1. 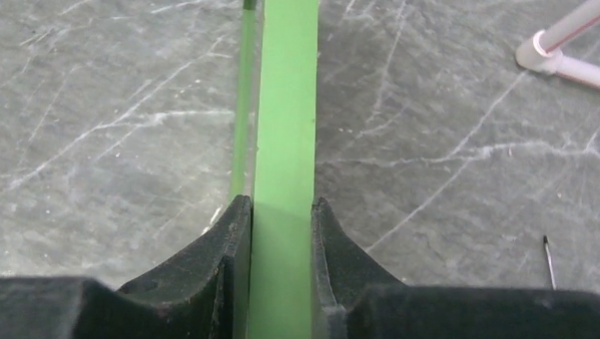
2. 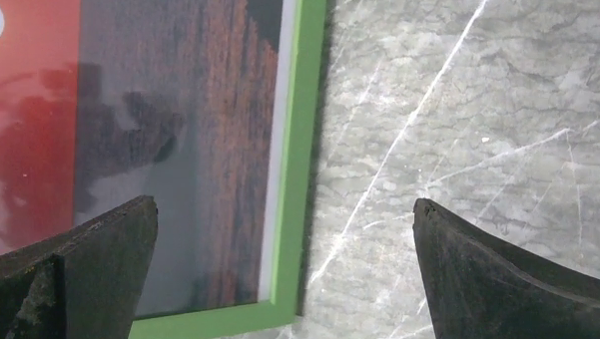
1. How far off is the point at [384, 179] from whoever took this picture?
approximately 32 centimetres
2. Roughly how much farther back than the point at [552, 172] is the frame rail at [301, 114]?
approximately 7 centimetres
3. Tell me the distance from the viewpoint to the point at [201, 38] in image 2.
approximately 29 centimetres
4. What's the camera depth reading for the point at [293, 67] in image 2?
approximately 32 centimetres
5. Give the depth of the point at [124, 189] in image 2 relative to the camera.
approximately 28 centimetres
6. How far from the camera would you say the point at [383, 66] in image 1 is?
approximately 52 centimetres
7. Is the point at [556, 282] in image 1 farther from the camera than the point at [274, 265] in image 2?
yep
